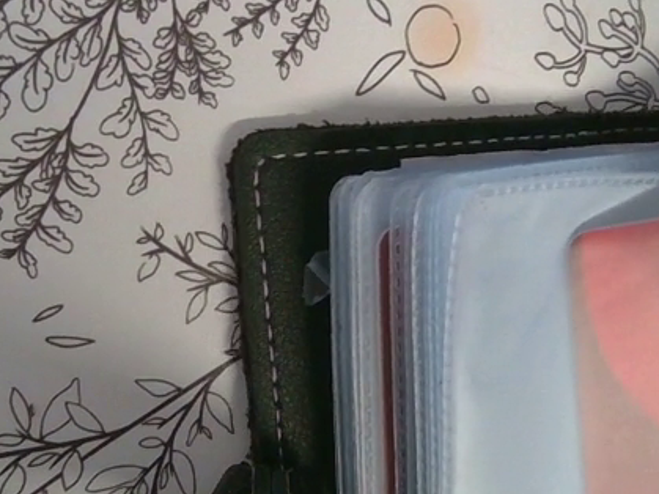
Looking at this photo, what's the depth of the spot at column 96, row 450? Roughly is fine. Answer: 9 cm
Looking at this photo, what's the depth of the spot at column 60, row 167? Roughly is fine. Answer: 8 cm
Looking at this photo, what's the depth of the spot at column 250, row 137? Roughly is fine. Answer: 9 cm
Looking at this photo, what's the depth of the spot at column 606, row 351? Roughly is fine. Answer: 9 cm
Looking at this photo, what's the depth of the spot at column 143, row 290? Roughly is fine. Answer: 9 cm
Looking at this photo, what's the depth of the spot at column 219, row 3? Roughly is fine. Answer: 9 cm
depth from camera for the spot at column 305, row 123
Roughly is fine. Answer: 9 cm
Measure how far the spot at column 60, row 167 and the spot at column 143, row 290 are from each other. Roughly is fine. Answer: 2 cm
